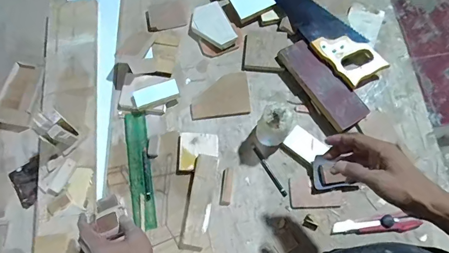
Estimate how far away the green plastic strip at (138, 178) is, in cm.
69.9
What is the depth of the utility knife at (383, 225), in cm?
64.6
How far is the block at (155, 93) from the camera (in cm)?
72.6
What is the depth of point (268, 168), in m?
0.689
